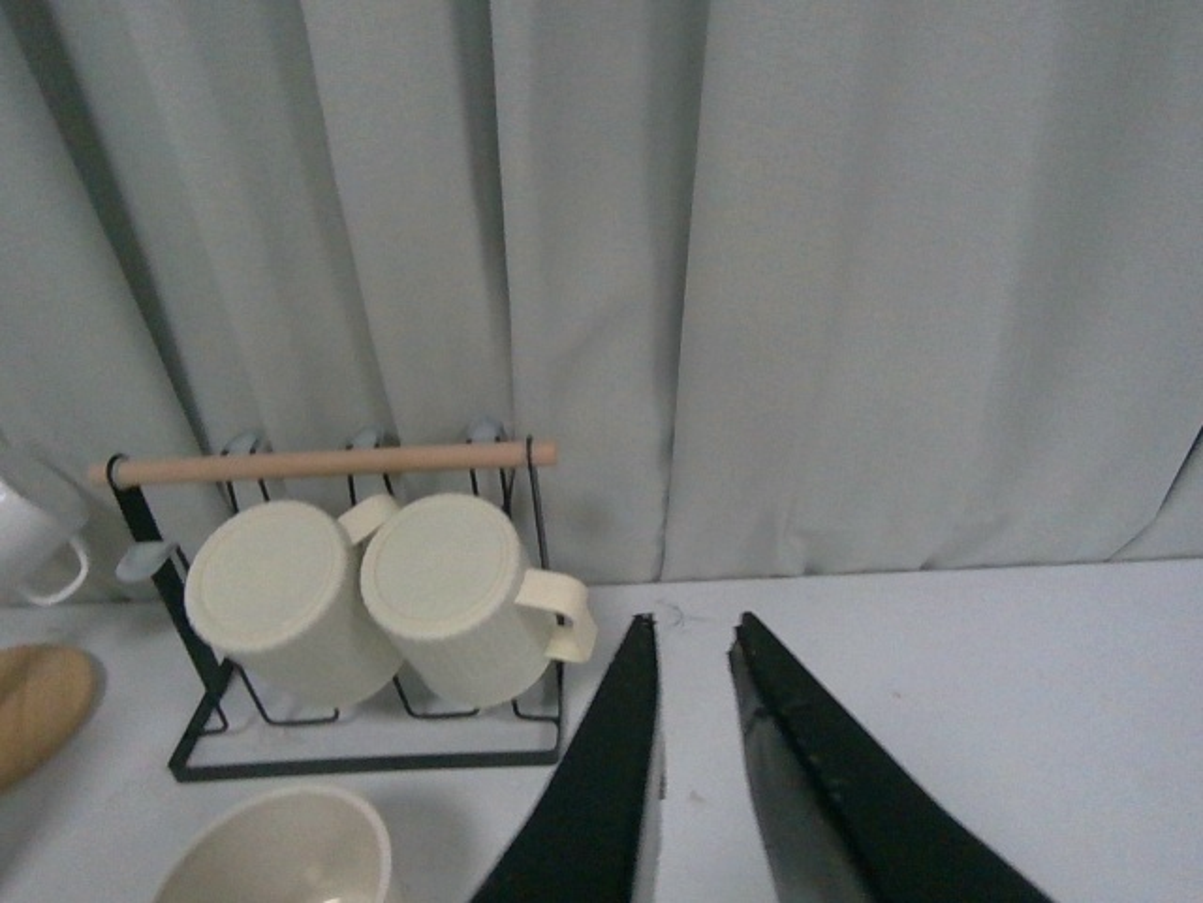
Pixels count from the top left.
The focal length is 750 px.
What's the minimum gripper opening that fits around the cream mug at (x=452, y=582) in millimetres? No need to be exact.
72 mm
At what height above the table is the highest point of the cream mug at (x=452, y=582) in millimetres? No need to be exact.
172 mm
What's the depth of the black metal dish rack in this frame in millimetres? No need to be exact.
461 mm
